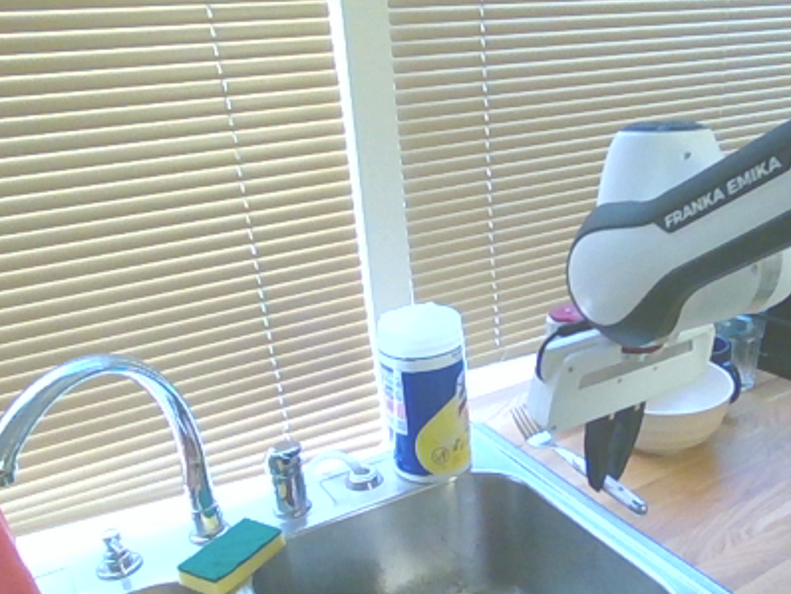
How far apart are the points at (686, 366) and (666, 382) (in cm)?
2.6
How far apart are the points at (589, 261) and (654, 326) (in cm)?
6.3
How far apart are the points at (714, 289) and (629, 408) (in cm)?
23.1
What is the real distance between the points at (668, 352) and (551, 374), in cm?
13.6
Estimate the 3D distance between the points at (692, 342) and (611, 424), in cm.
11.0
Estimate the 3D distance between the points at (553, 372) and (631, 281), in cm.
16.4
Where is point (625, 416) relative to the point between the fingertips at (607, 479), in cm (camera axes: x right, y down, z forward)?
1.0, -6.7, -4.1
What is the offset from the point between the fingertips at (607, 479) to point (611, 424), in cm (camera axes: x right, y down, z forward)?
-0.6, -6.0, -5.2
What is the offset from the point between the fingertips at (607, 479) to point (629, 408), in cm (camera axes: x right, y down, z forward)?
1.2, -7.5, -4.8
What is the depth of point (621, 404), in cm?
71.7
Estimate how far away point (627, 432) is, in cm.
75.1
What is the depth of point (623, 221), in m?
0.51
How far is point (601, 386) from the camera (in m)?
0.69
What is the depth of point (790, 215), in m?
0.42
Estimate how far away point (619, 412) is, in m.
0.73
